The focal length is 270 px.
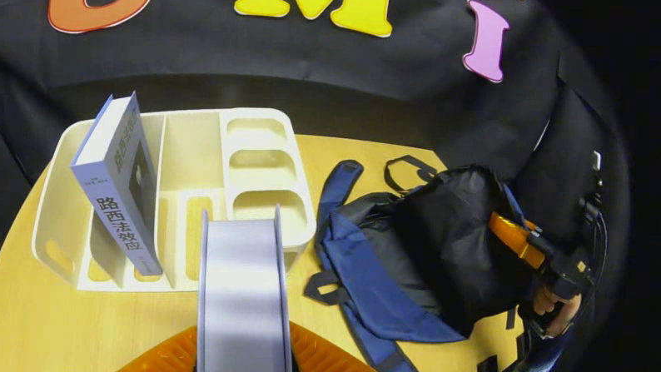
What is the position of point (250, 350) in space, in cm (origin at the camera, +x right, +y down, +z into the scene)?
(-2.9, 7.9, 8.9)

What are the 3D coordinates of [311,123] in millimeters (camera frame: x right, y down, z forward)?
(-43, -191, 706)

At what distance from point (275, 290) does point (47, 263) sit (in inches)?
12.10

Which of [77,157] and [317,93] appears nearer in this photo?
[77,157]

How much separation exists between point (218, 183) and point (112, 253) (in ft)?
0.785

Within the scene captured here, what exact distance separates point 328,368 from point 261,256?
0.072 m

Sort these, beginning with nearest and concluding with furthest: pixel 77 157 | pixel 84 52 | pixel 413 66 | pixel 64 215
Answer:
pixel 77 157 < pixel 64 215 < pixel 84 52 < pixel 413 66

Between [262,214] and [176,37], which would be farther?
[176,37]

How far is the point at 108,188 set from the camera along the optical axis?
17.7cm

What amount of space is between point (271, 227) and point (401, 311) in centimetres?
34.7

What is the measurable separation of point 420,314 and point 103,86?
2.838ft

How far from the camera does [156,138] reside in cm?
33.9

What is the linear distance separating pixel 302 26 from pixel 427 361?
79.7 centimetres

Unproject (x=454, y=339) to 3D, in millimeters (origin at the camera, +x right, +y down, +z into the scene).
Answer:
(255, 290, 375)

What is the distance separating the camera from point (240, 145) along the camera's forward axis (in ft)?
1.192

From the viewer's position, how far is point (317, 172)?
0.615 meters

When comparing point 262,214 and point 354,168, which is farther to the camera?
point 354,168

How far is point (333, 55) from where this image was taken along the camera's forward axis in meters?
0.581

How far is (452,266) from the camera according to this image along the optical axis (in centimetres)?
39.6

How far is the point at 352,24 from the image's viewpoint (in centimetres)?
53.6

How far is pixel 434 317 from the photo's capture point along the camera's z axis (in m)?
0.394

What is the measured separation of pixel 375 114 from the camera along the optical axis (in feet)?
2.389

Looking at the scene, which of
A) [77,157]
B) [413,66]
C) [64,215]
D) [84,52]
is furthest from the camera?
[413,66]
